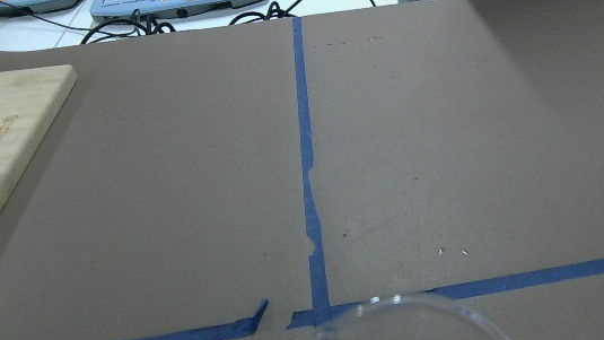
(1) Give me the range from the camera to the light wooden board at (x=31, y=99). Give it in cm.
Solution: 48.7 centimeters.
